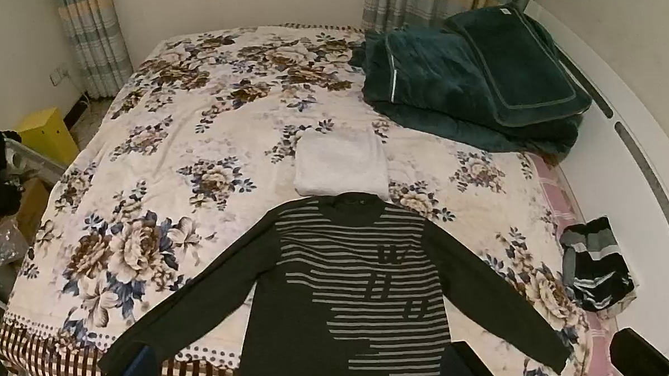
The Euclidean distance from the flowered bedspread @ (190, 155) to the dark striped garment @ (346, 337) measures 695 millimeters.
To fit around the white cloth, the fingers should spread 255 millimeters.
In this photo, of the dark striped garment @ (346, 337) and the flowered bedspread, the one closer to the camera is the dark striped garment.
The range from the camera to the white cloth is 929 millimeters.
